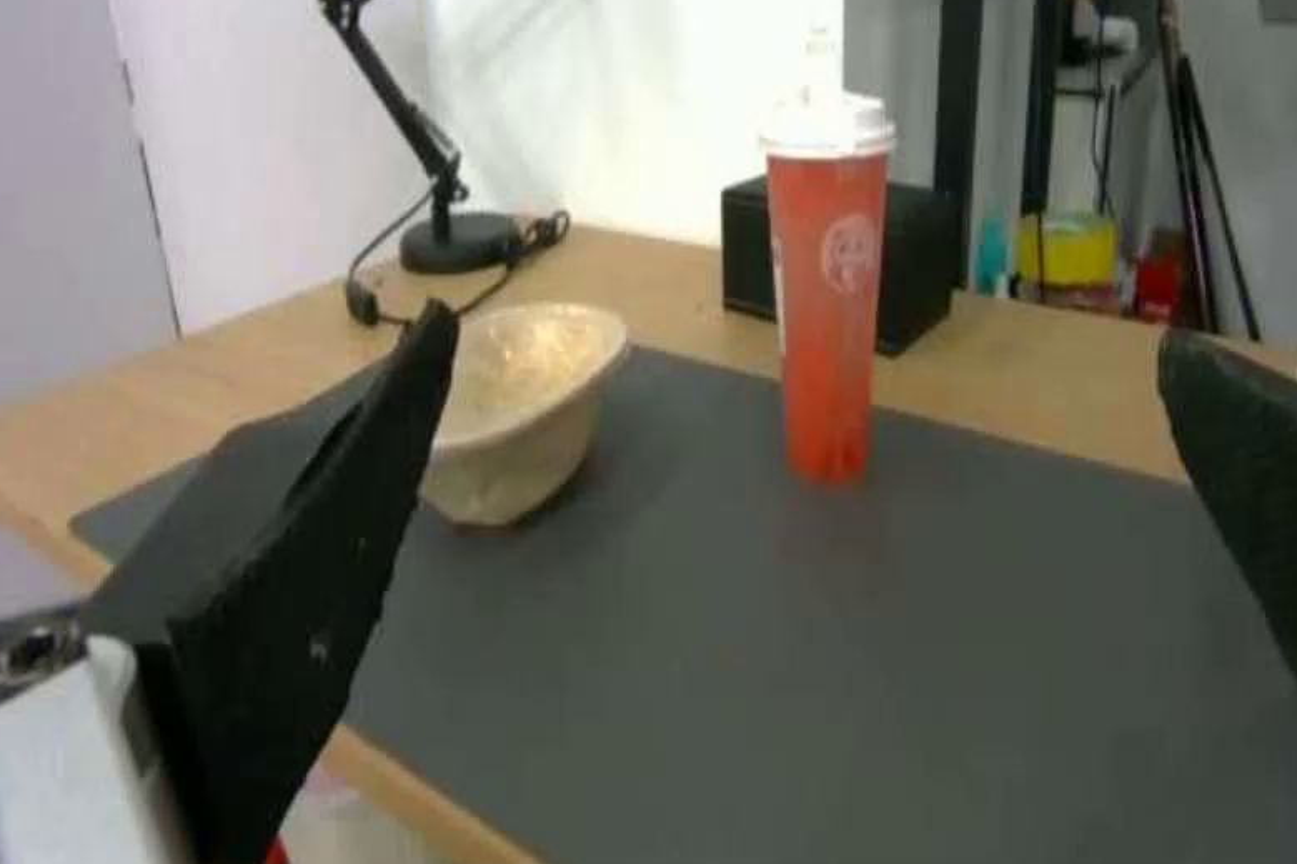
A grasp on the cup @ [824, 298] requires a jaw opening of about 2.7 in.
